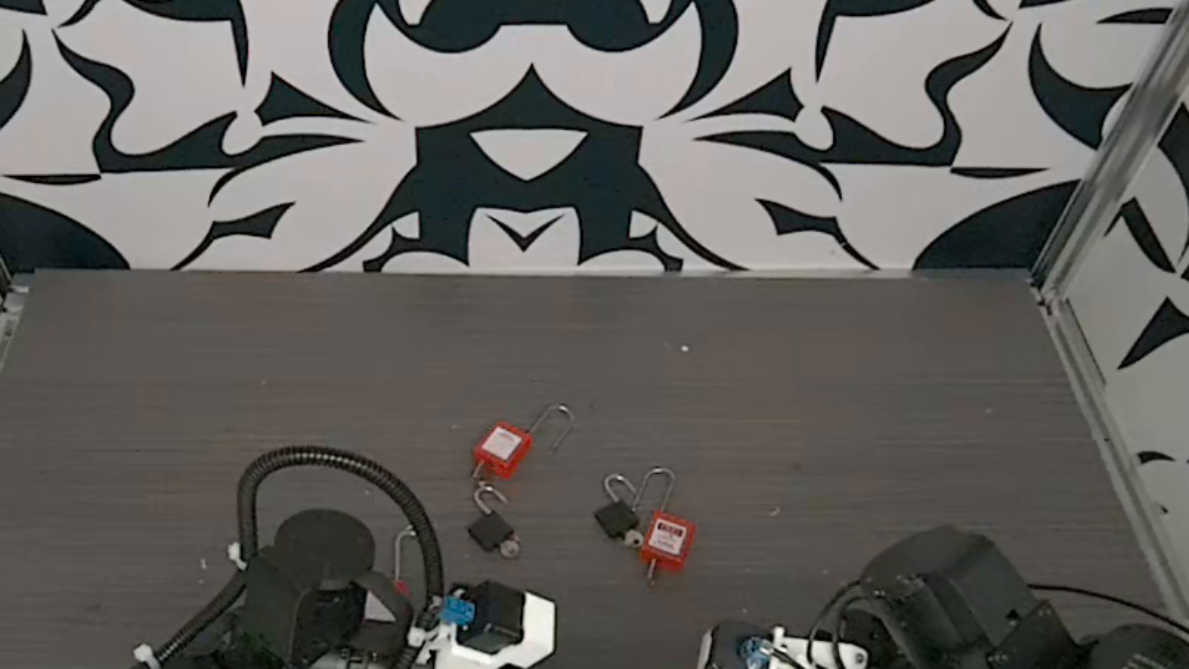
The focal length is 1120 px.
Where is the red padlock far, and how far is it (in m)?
(502, 446), 1.081 m
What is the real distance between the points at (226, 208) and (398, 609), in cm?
71.9
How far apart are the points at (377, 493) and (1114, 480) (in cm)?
87.5
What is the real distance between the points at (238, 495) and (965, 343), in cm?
90.9
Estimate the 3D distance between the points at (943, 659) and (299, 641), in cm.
33.5
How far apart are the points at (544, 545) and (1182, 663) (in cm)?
58.6
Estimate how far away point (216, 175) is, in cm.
118.4
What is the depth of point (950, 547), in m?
0.544
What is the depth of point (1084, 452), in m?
1.117
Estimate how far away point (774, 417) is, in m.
1.123
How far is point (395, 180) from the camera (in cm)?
119.9
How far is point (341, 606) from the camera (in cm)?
61.9
